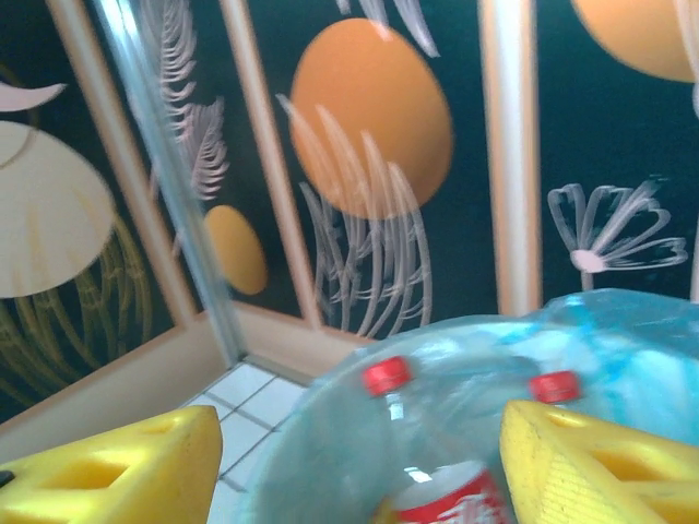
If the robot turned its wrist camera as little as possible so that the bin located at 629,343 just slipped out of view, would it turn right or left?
left

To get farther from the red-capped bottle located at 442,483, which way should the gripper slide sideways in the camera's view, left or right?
left

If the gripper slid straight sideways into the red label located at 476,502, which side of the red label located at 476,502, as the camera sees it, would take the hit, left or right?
left

